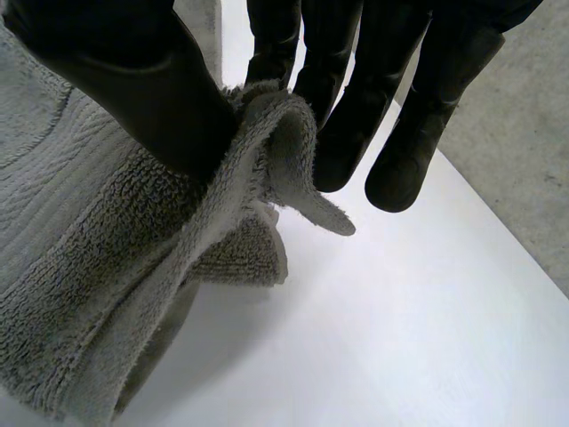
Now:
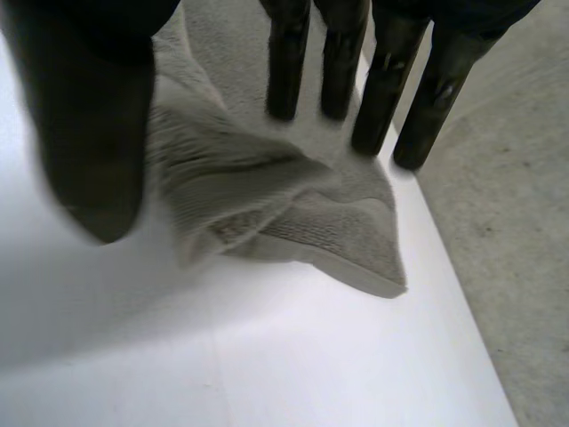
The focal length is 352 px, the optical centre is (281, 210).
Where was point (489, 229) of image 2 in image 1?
[458, 105]
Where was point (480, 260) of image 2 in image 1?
[459, 134]
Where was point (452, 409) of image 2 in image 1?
[464, 254]
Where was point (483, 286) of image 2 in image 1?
[468, 155]
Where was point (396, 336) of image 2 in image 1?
[404, 217]
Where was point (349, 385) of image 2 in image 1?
[379, 258]
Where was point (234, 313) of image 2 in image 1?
[286, 237]
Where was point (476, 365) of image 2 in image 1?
[480, 218]
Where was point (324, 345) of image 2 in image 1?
[352, 238]
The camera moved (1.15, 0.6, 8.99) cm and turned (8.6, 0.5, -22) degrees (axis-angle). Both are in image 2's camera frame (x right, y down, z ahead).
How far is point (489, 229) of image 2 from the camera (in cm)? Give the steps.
In image 1: (458, 105)
Lens distortion: small
With the camera's turn undone = (458, 105) rotated by (-8.6, -0.5, 22) degrees = (467, 230)
Disparity in x = 467 - 489 = -22 px
Pixels from centre = 467 - 281 = 186 px
Depth = (focal length × move right - pixels from centre × move ahead) / disparity = (352 × 1.15 - 186 × 8.99) / (-22) = (404.8 - 1672.14) / (-22) = -1267.34 / (-22) = 57.6 cm
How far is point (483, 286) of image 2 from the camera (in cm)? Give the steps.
In image 1: (468, 155)
Lens distortion: small
With the camera's turn undone = (468, 155) rotated by (-8.6, -0.5, 22) degrees = (462, 280)
Disparity in x = 462 - 483 = -21 px
Pixels from centre = 462 - 281 = 181 px
Depth = (focal length × move right - pixels from centre × move ahead) / disparity = (352 × 1.15 - 181 × 8.99) / (-21) = (404.8 - 1627.19) / (-21) = -1222.39 / (-21) = 58.2 cm
